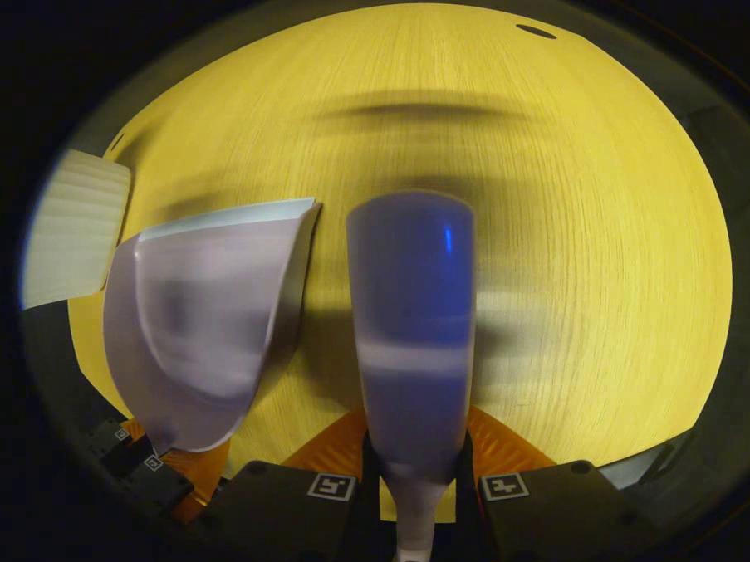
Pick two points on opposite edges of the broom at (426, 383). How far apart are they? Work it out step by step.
Real span ~ 3.5 cm
Edge pixels: (362, 384), (470, 383)
Span in pixels = sqrt((470 - 362)**2 + (384 - 383)**2) = 108 px
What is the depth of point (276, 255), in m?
0.122
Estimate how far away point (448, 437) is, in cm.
8.5
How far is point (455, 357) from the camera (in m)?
0.077
